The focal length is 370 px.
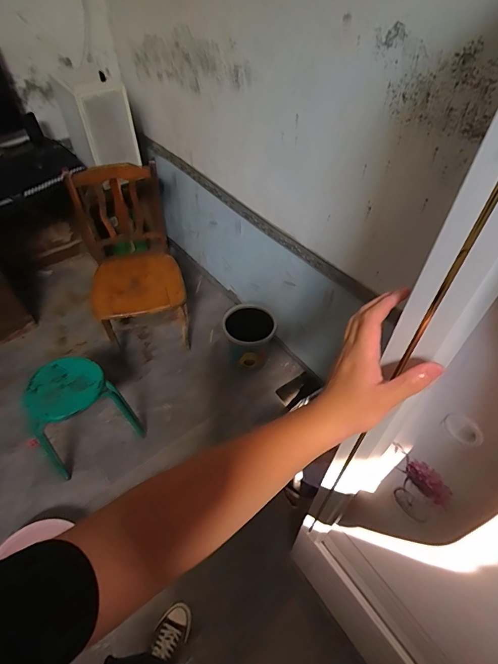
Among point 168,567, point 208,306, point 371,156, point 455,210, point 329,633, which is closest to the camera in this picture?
point 455,210

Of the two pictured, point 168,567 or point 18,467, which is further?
point 18,467

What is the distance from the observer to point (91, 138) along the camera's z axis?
170.2cm

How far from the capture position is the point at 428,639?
858 millimetres

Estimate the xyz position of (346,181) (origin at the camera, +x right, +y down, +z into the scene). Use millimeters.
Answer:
(313, -483, 1184)

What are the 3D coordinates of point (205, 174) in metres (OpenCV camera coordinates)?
(-0.214, -0.773, 1.811)

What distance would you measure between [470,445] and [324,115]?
1.099 metres

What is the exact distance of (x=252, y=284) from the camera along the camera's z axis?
75.40 inches

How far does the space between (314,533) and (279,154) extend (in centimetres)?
122.8

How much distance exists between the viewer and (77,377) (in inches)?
53.86

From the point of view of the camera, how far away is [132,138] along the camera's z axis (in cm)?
184.4

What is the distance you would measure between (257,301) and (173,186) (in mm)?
914

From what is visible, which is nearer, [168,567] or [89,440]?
[168,567]

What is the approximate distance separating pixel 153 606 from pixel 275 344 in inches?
46.72

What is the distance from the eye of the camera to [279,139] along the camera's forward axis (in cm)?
130.8

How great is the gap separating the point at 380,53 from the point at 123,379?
63.35 inches

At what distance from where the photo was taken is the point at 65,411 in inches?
50.64

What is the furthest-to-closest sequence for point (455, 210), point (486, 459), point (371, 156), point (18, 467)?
1. point (18, 467)
2. point (371, 156)
3. point (486, 459)
4. point (455, 210)

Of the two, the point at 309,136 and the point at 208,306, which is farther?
the point at 208,306

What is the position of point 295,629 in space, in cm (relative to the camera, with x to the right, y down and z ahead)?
(15.2, 97.8, 121.6)

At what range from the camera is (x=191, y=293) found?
227.2 cm

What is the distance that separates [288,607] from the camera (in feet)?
4.087

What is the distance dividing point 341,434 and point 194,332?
5.484 ft
